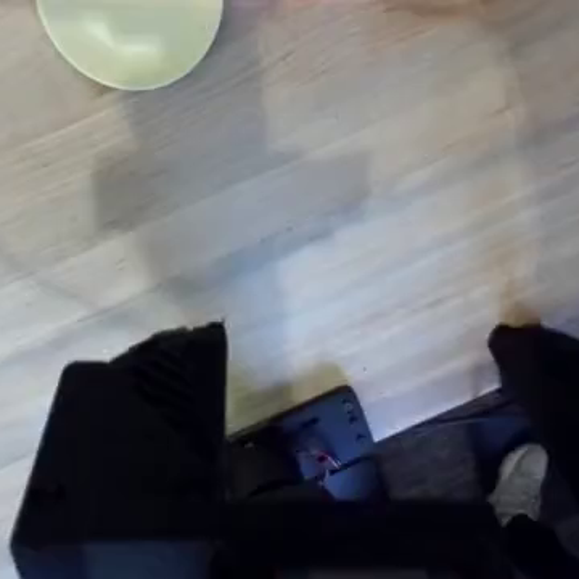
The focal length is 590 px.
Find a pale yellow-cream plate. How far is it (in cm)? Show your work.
Position in the image: (132, 37)
Endpoints: (53, 45), (211, 45)
Size in pixels = 211 − 53 = 158 px
Actual size ≈ 10.0 cm
Depth = focal length × actual size / size in pixels = 590 × 10.0 / 158 = 37.3 cm
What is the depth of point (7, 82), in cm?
37.7
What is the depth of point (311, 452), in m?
0.509
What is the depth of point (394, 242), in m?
0.460
